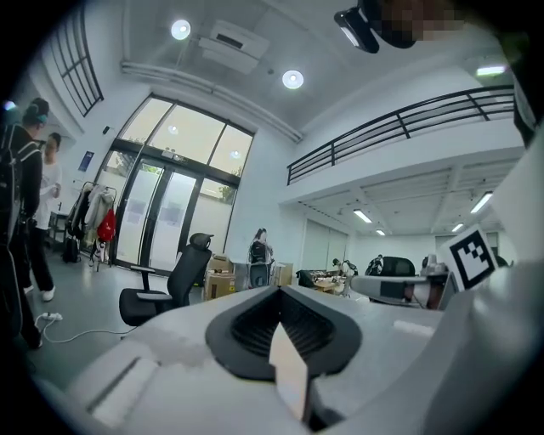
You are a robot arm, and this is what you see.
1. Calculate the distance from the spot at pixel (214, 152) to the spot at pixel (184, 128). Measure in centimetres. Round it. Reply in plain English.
The distance of the spot at pixel (214, 152) from the spot at pixel (184, 128) is about 103 centimetres.
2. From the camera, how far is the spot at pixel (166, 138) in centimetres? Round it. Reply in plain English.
The distance between the camera and the spot at pixel (166, 138) comes out to 215 centimetres.
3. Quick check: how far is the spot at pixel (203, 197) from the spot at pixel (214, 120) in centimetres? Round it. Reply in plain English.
distance from the spot at pixel (203, 197) to the spot at pixel (214, 120) is roughly 228 centimetres
